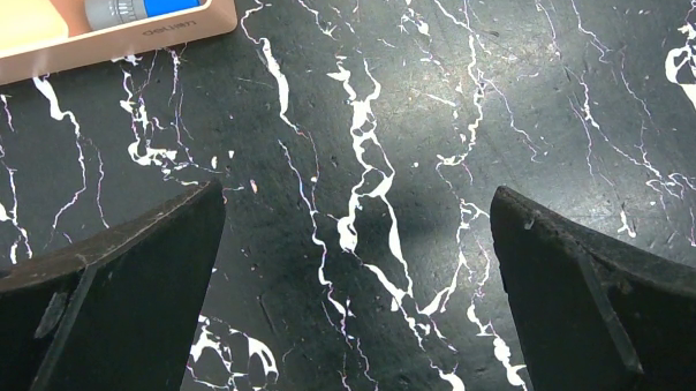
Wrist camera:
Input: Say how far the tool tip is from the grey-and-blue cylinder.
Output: roughly 7.7 inches
